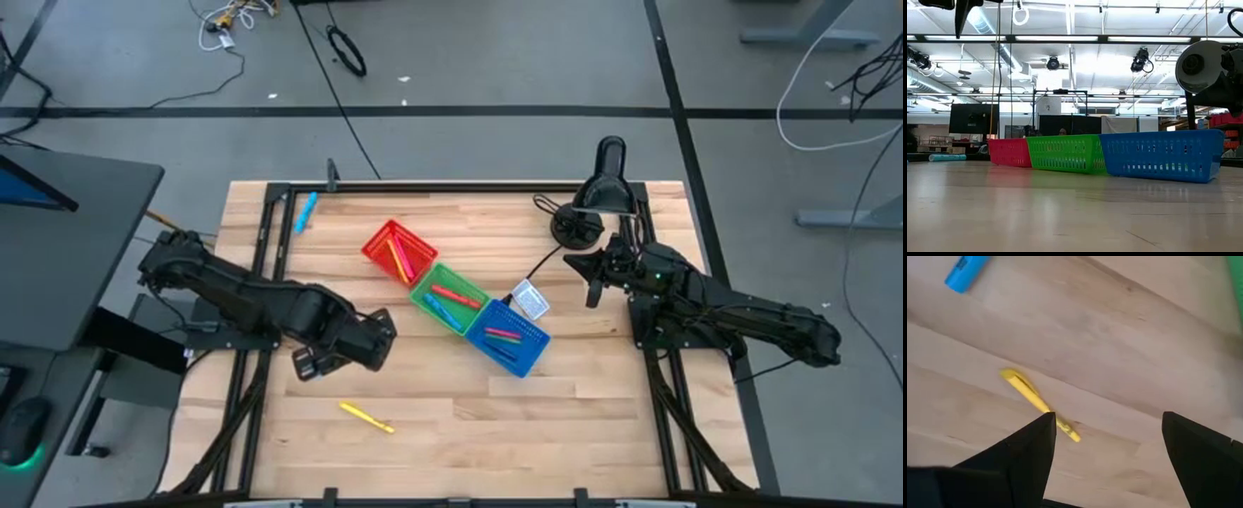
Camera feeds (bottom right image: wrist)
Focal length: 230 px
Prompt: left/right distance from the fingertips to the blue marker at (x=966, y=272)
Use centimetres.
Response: Left by 12.9cm.

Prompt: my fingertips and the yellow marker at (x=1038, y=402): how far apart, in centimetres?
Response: 19.6cm.

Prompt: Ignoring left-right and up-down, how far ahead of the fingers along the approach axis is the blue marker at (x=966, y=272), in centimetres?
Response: 14.1cm.

